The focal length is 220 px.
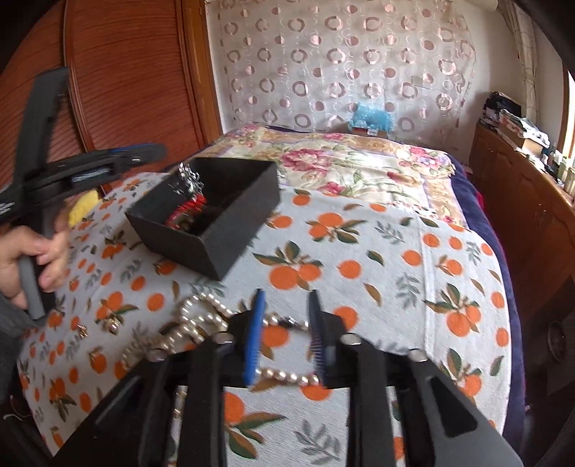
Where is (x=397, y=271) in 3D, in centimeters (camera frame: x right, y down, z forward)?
(10.2, 2.6, 18.5)

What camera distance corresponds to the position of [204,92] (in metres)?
1.70

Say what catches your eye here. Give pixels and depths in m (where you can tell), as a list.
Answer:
- bed [359, 161]: 0.967 m
- orange-print cloth [395, 251]: 0.201 m
- pearl necklace [201, 323]

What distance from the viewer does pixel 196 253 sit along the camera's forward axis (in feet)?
0.56

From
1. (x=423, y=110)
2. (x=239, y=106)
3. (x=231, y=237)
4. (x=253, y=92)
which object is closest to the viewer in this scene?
(x=231, y=237)

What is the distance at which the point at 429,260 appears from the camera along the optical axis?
0.616ft

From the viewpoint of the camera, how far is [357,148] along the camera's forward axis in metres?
1.08

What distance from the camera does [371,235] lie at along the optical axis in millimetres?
219

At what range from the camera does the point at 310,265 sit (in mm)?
199

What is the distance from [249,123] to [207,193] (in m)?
2.08

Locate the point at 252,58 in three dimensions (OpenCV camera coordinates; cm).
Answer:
(-31.6, -169.6, 149.8)

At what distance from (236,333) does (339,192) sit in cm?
74.8

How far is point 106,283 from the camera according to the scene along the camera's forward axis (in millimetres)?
197

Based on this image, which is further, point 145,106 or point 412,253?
point 145,106

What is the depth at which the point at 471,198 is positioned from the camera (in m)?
0.73

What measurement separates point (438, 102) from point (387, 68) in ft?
1.65

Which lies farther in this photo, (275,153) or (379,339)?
(275,153)

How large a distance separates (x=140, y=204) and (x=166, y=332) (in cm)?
14.5
